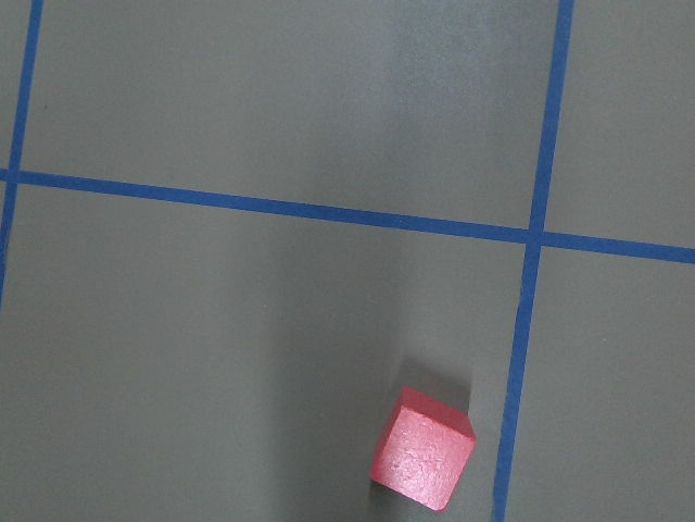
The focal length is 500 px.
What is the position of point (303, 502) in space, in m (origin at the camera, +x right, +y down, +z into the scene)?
(-0.032, 0.178, 0.366)

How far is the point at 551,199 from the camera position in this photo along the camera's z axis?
34.6cm

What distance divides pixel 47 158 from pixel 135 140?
0.075m

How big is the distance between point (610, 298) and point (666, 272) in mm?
40

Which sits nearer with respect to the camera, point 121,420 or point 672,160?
point 672,160

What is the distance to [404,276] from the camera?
358mm

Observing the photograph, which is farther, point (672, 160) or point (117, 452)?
point (117, 452)

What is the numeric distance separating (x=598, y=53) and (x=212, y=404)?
37.1 cm

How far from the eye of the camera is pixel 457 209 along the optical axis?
0.353 m

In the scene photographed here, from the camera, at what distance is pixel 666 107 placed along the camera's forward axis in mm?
336

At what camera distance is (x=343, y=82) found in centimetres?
36.4

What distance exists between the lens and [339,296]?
364mm

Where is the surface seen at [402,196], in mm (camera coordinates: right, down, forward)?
(39, -45, 358)

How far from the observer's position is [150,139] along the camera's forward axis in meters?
0.383

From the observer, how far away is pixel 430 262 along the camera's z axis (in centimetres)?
35.6

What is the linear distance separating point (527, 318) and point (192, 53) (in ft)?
1.026

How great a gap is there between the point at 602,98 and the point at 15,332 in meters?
0.471

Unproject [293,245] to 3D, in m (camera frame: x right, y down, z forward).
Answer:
(-0.040, -0.010, 0.368)

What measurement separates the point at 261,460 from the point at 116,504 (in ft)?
0.397

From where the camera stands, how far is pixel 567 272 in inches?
13.54

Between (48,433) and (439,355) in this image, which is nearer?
(439,355)
